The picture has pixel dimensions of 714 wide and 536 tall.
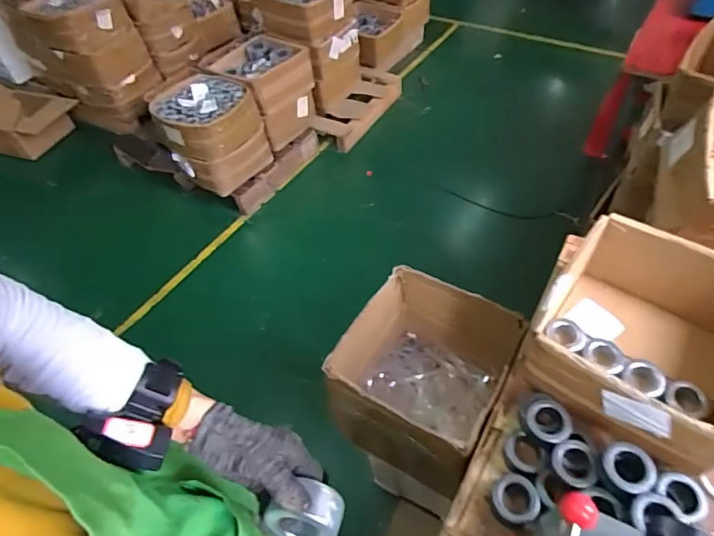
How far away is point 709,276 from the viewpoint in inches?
30.63

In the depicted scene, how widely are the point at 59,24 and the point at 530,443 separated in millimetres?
2398

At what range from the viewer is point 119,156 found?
7.577 ft

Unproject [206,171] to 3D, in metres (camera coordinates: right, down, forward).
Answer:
(-0.609, -0.395, 1.977)

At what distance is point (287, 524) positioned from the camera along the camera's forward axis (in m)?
0.466

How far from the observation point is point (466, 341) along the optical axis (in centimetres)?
106.9

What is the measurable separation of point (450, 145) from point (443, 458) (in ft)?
6.222

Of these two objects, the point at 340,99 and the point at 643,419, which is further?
the point at 340,99

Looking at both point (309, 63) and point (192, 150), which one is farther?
point (309, 63)

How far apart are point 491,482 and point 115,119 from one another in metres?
2.455

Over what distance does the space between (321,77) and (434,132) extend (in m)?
0.640

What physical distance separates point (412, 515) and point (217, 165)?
4.804ft

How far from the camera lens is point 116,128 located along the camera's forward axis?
2476 mm

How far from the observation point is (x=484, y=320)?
0.969 m

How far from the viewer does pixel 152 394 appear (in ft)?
1.464

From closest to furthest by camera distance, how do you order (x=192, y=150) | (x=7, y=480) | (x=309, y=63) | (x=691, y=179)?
1. (x=7, y=480)
2. (x=691, y=179)
3. (x=192, y=150)
4. (x=309, y=63)

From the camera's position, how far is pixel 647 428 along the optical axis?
660mm

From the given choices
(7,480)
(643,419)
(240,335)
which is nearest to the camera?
(7,480)

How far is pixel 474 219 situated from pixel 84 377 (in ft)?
5.867

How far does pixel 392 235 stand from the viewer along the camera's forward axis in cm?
200.3

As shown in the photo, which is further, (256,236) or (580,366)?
(256,236)

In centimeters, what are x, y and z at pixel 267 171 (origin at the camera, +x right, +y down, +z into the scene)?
(-39.7, -43.4, 215.2)

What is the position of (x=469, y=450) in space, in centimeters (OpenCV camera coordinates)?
(19.0, 30.6, 77.8)
